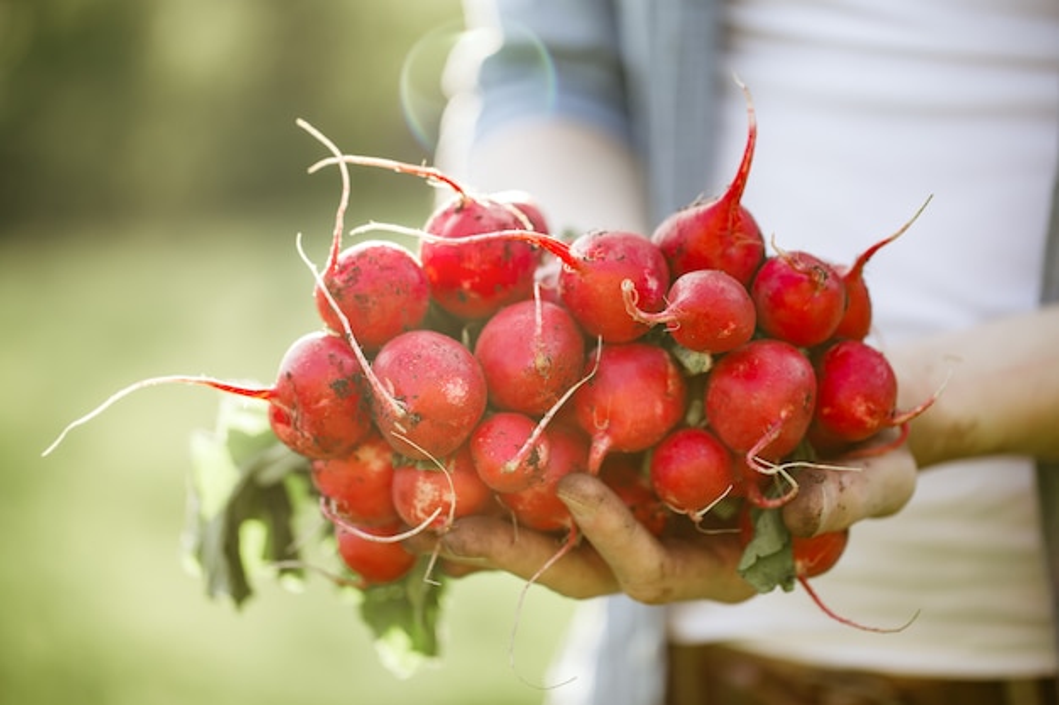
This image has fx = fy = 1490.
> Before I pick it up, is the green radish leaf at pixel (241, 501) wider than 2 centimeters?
yes
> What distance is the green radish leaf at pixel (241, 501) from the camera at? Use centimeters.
The green radish leaf at pixel (241, 501) sits about 58.6 centimeters away.
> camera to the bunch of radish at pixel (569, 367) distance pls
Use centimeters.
Roughly 49.3 centimeters.
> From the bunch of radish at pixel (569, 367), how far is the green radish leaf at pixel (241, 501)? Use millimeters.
I get 166 millimeters.
